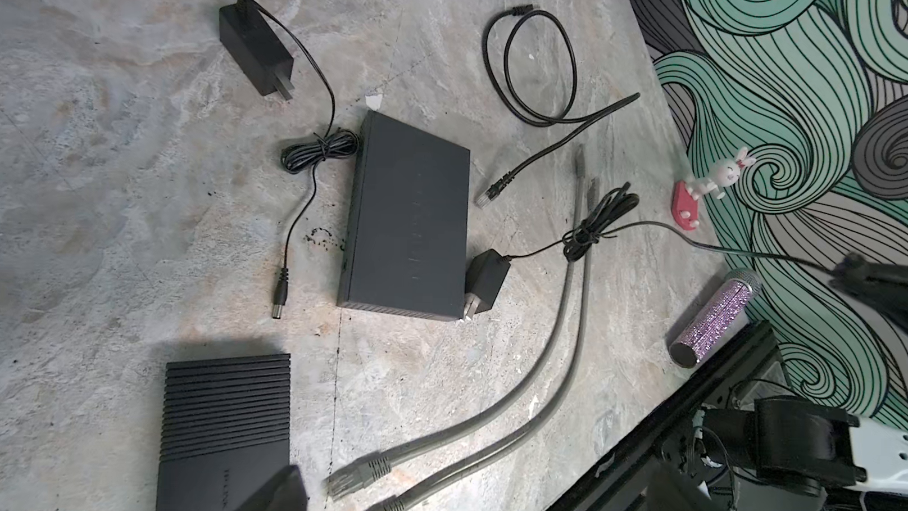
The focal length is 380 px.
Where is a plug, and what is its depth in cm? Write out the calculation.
Location: (254, 45)
Endpoints: (238, 64), (277, 38)
Size in the image = sqrt((277 - 238)^2 + (64 - 38)^2) = 47 px
Physical size ≈ 3.8 cm
Depth = focal length * physical size / size in the image = 380 * 3.8 / 47 = 30.7 cm
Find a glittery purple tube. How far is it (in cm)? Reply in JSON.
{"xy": [740, 286], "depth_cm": 57.5}
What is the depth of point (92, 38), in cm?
25.6
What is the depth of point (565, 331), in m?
0.423
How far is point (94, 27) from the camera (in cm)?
25.8
